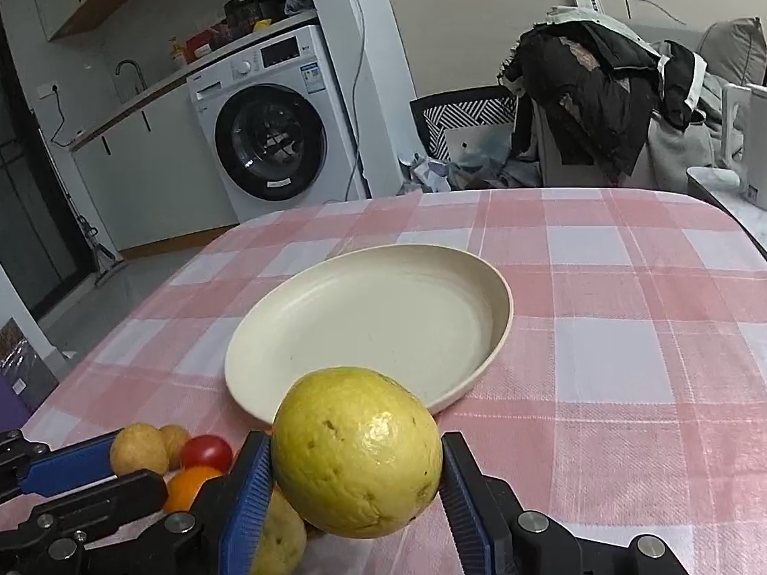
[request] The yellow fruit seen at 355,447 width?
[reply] 1.7in.
